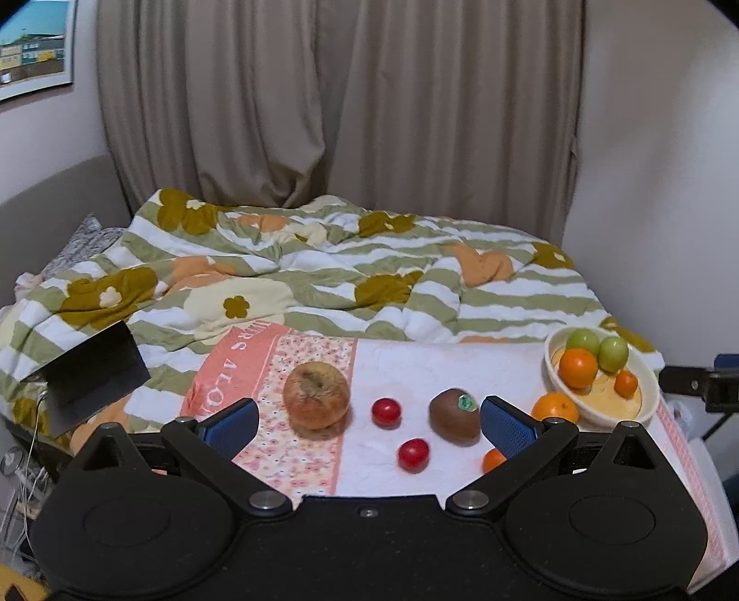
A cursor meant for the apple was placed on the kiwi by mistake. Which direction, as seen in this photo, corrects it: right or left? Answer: Left.
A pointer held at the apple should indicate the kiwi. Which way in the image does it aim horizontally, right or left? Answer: Right.
